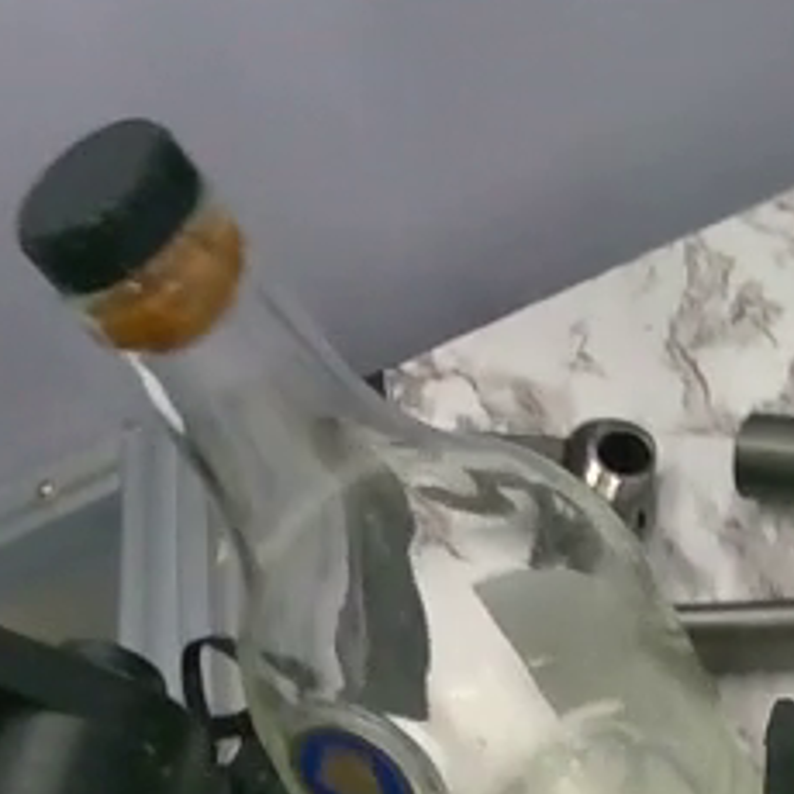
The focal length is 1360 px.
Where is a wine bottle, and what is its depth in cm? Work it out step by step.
Position in the image: (478, 692)
Edge pixels: (257, 727), (503, 442)
Size in pixels = √((503 − 257)² + (727 − 442)²) = 376 px
Real size ≈ 7.3 cm
Depth = focal length × real size / size in pixels = 1360 × 7.3 / 376 = 26.4 cm
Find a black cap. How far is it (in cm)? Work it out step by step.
Position in the image: (115, 195)
Edge pixels: (38, 268), (177, 143)
Size in pixels = √((177 − 38)² + (268 − 143)²) = 187 px
Real size ≈ 2.7 cm
Depth = focal length × real size / size in pixels = 1360 × 2.7 / 187 = 19.6 cm
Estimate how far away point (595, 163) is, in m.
0.545
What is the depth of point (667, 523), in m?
0.444
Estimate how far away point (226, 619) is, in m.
0.513
